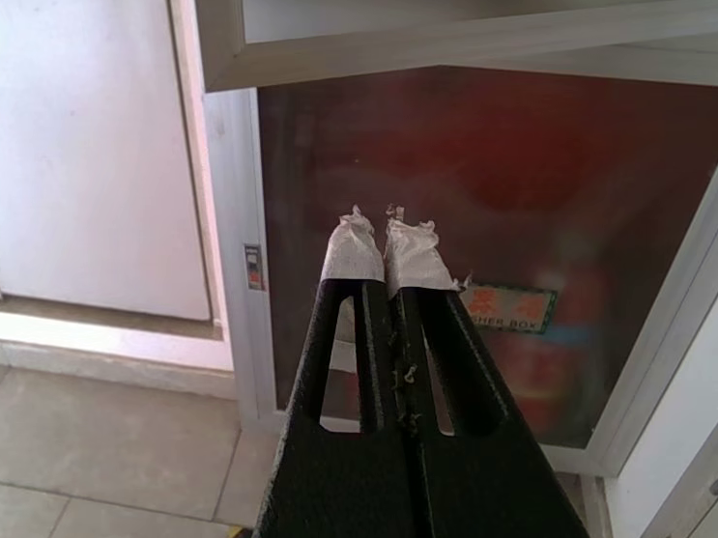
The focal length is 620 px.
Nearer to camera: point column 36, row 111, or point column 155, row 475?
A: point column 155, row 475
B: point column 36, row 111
B
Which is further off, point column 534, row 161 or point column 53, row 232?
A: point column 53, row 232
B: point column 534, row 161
A
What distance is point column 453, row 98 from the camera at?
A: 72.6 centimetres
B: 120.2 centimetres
A
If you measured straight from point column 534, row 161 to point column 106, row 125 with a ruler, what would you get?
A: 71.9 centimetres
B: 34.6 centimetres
A
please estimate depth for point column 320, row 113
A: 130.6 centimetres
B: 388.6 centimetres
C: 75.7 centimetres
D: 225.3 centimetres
C
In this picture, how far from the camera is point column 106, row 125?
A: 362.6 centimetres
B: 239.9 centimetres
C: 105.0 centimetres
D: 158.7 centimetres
C
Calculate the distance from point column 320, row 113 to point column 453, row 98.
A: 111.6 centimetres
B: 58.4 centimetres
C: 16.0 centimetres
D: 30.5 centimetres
C
